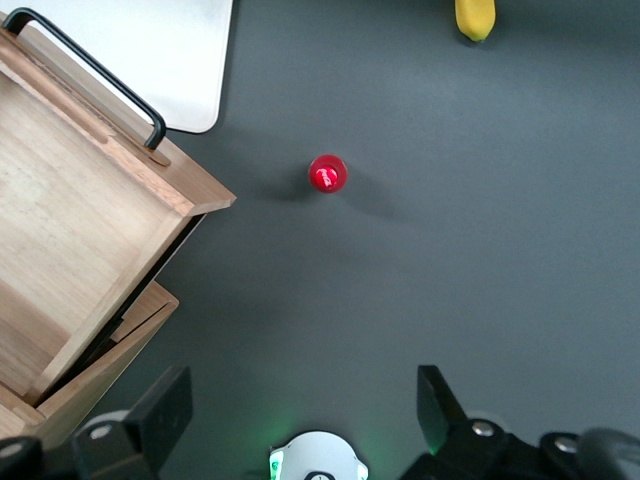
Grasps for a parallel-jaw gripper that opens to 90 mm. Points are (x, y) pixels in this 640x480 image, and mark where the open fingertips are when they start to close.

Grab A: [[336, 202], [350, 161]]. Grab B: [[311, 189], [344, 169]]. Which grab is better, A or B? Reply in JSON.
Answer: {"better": "B", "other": "slips"}

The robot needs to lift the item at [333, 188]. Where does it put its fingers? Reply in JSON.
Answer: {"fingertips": [[303, 167], [352, 185]]}

